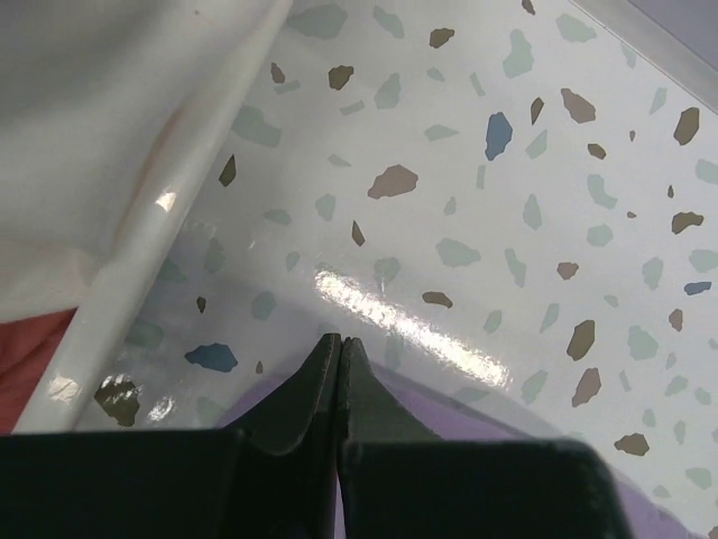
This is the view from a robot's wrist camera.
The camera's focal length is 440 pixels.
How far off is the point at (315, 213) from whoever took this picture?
181 mm.

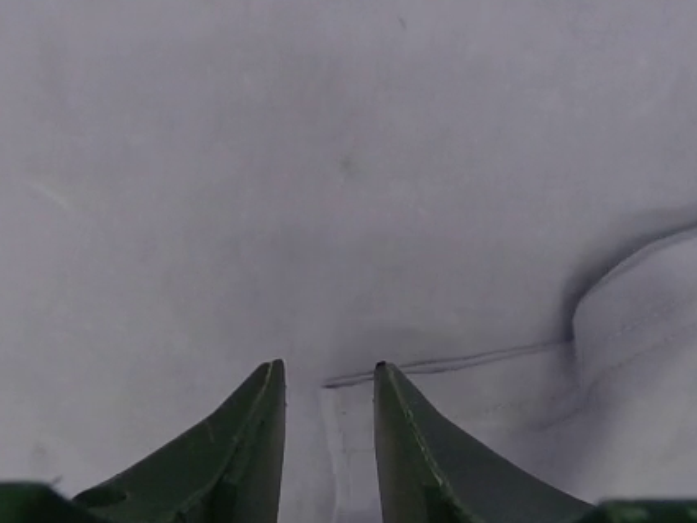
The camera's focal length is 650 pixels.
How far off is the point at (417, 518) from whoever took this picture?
72 mm.

